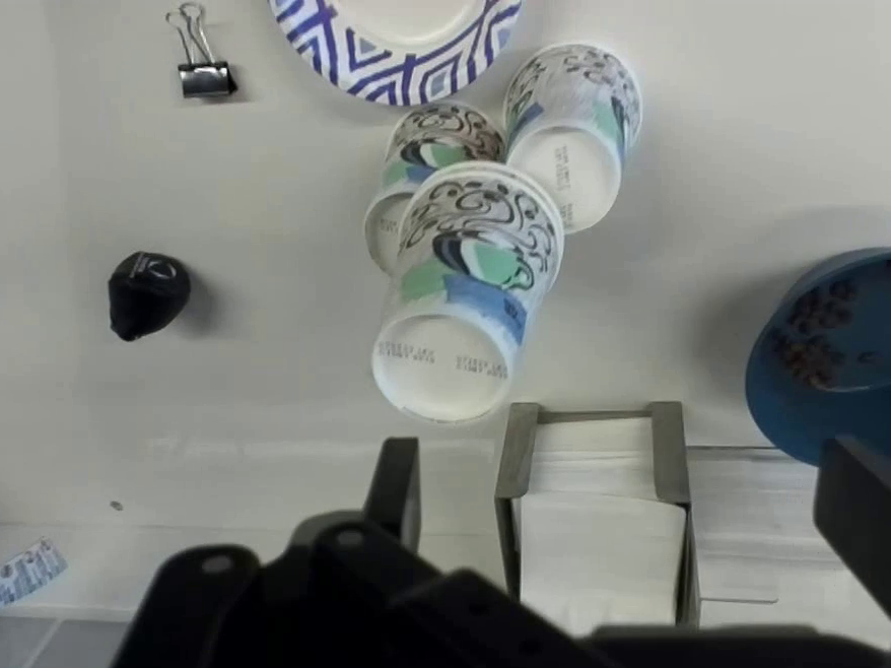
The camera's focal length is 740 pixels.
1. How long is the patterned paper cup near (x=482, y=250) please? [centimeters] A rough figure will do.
13 cm
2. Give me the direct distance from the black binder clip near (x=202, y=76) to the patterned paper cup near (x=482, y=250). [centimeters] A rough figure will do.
28 cm
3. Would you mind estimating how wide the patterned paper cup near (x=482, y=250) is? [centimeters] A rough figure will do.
7 cm
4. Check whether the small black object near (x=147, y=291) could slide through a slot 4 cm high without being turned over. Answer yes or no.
no
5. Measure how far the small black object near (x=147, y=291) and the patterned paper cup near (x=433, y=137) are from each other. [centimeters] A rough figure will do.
25 cm
